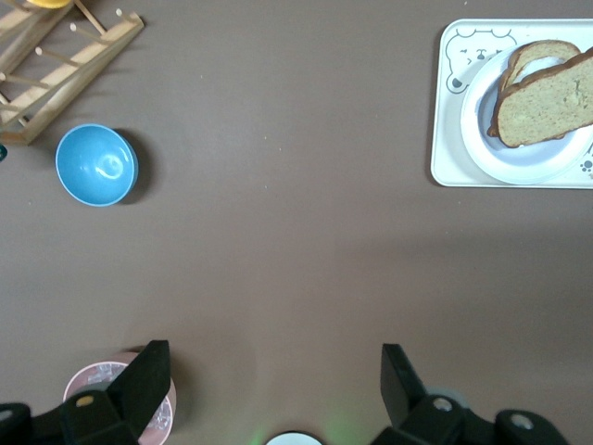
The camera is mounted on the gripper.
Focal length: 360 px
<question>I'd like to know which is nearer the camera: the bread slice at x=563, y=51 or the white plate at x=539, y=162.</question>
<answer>The bread slice</answer>
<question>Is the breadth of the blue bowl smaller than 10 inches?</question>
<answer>Yes</answer>
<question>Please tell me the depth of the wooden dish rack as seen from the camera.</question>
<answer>25 inches</answer>
